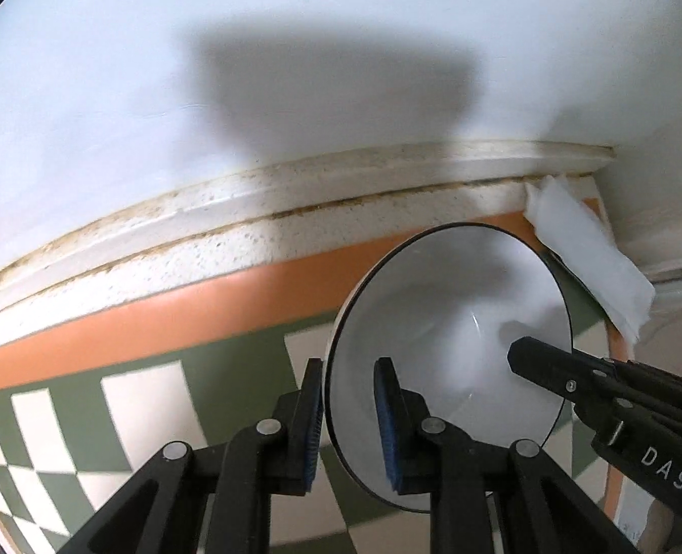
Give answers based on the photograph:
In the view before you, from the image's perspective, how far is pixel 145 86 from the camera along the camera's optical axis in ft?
0.321

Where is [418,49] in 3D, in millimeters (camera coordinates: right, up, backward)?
(37, 111, -117)

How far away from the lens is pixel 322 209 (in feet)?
0.791

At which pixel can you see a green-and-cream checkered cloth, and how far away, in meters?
(142, 397), 0.202 meters

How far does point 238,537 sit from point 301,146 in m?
0.207

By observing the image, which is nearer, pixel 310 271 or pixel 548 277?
pixel 548 277

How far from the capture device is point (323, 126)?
0.580ft

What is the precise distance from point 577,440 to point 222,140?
43.6cm

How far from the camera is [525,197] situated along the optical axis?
26.2cm

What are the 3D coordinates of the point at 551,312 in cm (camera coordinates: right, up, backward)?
(12.0, -2.0, -14.7)

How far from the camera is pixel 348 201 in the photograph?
24.4 centimetres

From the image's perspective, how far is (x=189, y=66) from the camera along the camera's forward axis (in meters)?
0.098

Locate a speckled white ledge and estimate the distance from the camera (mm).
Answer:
[243, 241], 231 mm

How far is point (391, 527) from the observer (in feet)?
0.678

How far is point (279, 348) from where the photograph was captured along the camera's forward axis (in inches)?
8.74

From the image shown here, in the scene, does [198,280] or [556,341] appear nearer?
[556,341]

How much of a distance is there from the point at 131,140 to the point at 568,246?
1.182 feet

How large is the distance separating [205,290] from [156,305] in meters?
0.045

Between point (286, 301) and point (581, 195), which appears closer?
point (286, 301)
